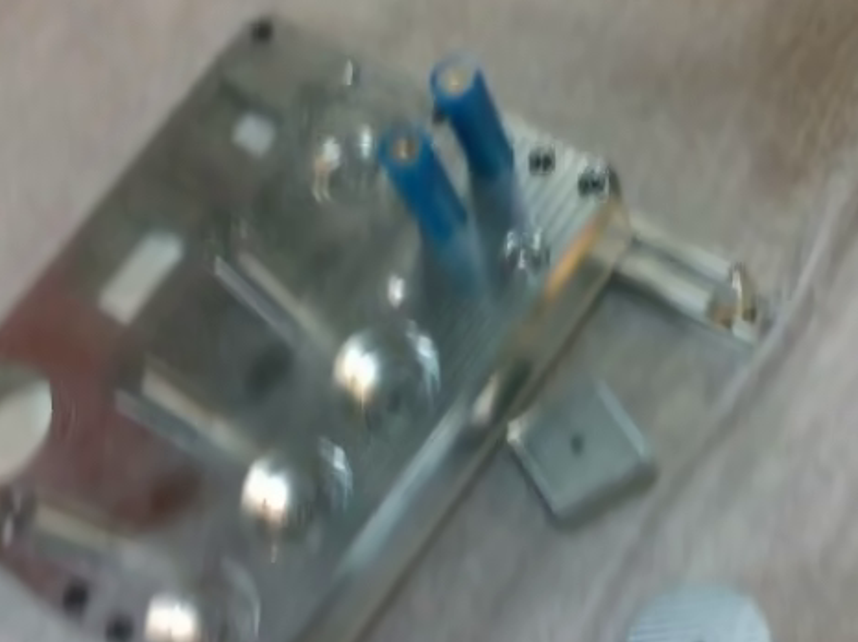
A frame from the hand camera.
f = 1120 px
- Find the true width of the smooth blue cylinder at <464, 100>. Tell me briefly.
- Looks like 0.7 inches.
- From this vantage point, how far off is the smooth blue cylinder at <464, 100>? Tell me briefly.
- It's roughly 14.9 inches from the lens.
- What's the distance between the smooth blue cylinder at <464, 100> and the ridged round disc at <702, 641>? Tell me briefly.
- I'd say 7.8 inches.
